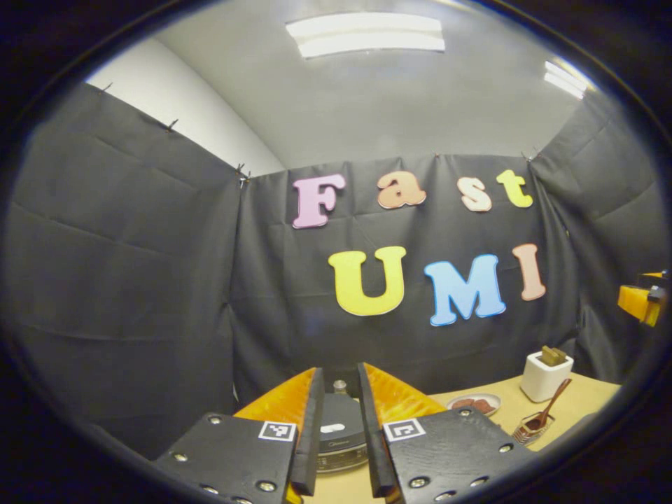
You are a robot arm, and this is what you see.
- depth to the surface at (253, 376): 35.4 inches
- the surface at (236, 309) depth: 39.7 inches
- less depth (the surface at (451, 327) vs the surface at (429, 250)): the surface at (451, 327)
- the surface at (472, 192) depth estimate: 38.2 inches
- depth of the surface at (404, 284): 35.8 inches
- depth reading for the surface at (173, 232): 31.3 inches
